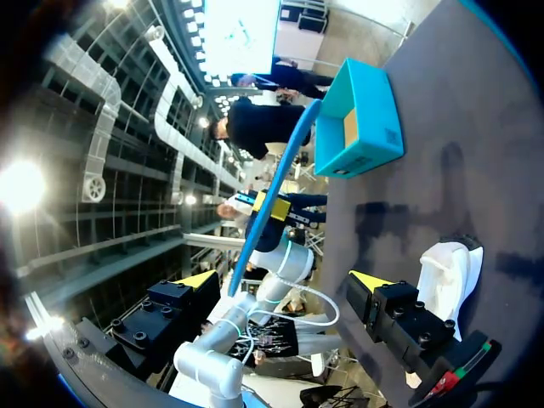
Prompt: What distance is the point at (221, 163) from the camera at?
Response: 21.9 feet

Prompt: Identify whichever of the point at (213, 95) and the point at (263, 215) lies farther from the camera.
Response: The point at (213, 95)

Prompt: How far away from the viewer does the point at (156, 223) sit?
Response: 14.2 feet

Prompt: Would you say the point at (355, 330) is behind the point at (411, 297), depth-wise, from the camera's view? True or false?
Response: True

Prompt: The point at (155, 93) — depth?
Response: 9.5 feet

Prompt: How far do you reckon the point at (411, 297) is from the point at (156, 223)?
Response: 18.9 feet

